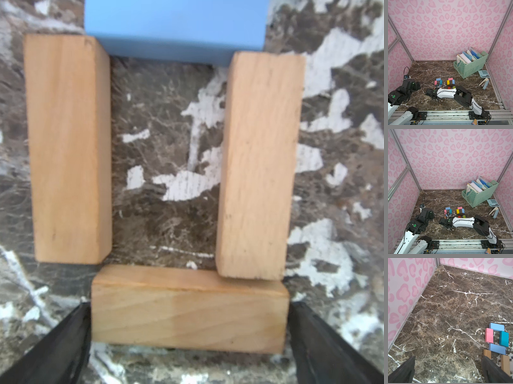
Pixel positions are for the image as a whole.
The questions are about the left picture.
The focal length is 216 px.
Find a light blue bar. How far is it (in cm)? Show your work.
Pixel: (174, 26)
Opposite edges: (86, 33), (265, 33)
Apparent size = 265 - 86 = 179 px
Real size ≈ 6.0 cm
Distance from the camera = focal length × real size / apparent size = 216 × 6.0 / 179 = 7.2 cm
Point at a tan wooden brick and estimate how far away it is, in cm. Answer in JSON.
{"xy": [188, 319], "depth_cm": 8.5}
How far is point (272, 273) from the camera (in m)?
0.081
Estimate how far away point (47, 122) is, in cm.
7.5
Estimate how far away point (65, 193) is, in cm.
7.8
